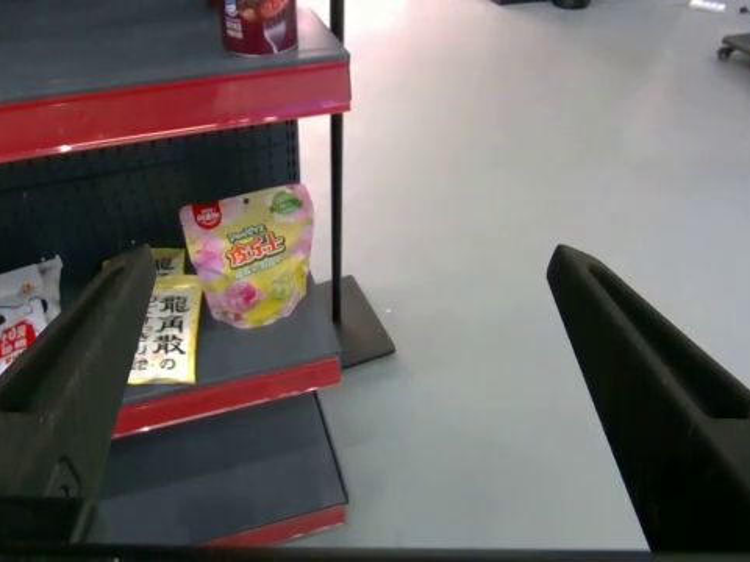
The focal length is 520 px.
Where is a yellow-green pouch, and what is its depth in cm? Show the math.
Location: (253, 258)
Edges: (195, 272), (311, 246)
Apparent size = √((311 − 195)² + (272 − 246)²) = 119 px
Actual size ≈ 16.1 cm
Depth = focal length × actual size / apparent size = 520 × 16.1 / 119 = 70.4 cm
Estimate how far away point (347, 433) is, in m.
1.211
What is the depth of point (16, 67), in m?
0.421
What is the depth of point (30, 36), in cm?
47.9
